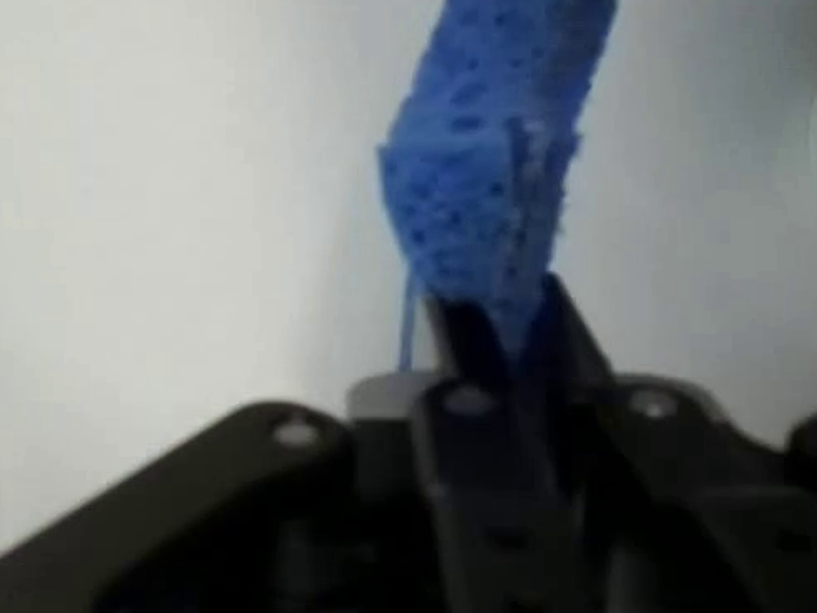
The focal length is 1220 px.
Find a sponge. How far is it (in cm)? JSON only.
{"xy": [525, 34], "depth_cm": 15.4}
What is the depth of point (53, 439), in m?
0.331
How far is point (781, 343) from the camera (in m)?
0.366
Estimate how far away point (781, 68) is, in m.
0.325
